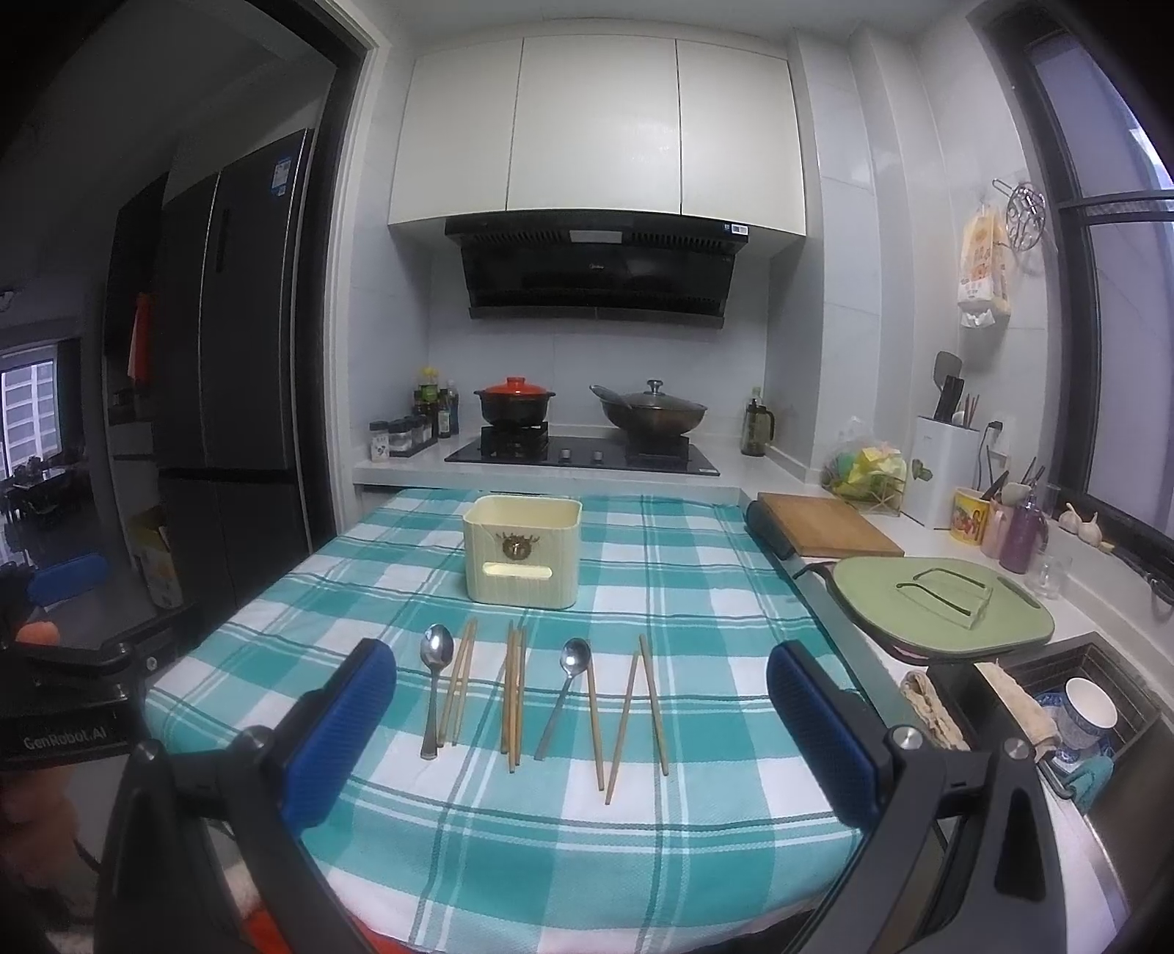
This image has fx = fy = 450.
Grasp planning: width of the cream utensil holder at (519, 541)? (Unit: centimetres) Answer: approximately 15.5 centimetres
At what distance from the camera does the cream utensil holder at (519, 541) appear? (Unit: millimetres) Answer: approximately 593 millimetres
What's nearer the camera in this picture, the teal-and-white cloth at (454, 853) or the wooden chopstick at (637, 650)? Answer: the teal-and-white cloth
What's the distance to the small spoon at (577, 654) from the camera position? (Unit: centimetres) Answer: approximately 50.0 centimetres
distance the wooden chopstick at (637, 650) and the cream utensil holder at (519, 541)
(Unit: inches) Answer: approximately 8.2 inches
